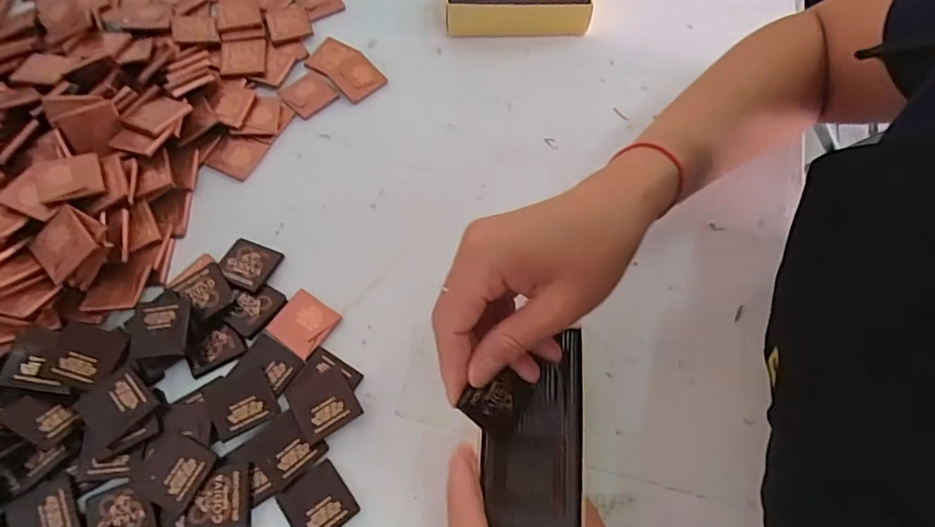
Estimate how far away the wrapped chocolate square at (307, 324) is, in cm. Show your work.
Edge pixels: (321, 301), (284, 346)
True size ≈ 3.6 cm
Size in the image = √((321 − 284)² + (346 − 301)²) = 58 px
Focal length ≈ 550 px
Distance from the camera = focal length × true size / size in the image = 550 × 3.6 / 58 = 34.1 cm
